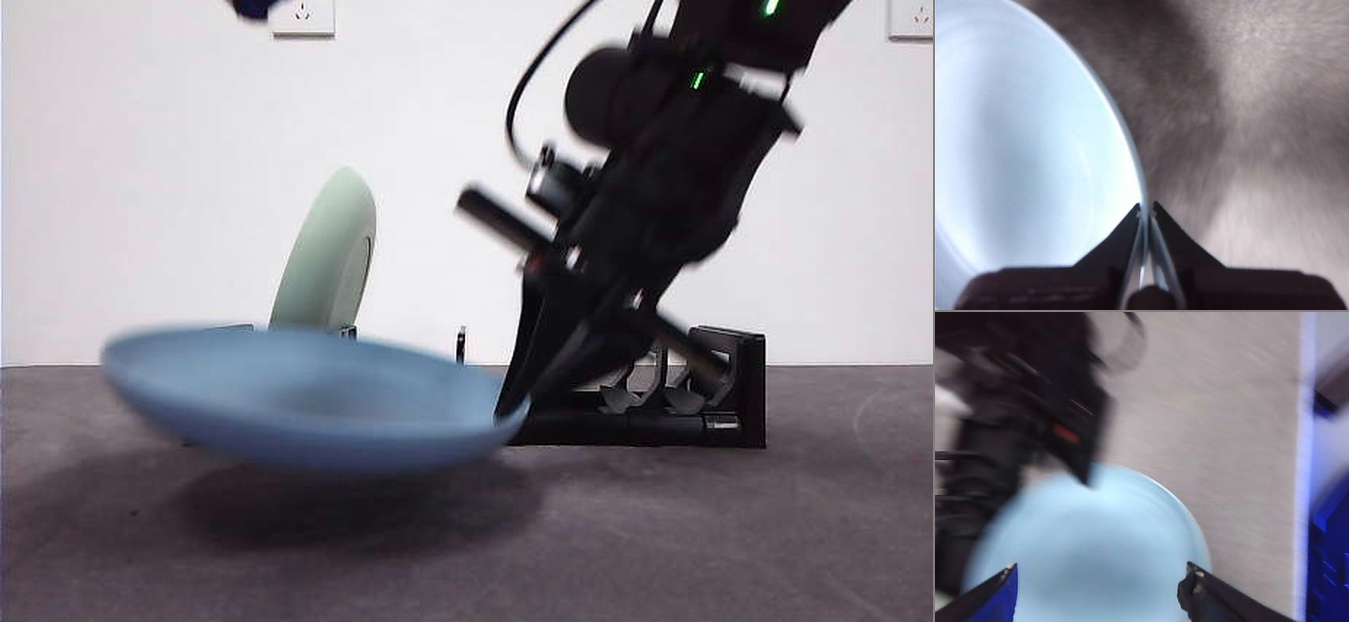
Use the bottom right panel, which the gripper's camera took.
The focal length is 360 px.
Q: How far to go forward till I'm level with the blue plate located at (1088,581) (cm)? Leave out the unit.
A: 16.8
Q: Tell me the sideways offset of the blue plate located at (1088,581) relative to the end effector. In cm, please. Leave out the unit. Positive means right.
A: -1.2
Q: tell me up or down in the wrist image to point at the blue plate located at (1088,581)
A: down
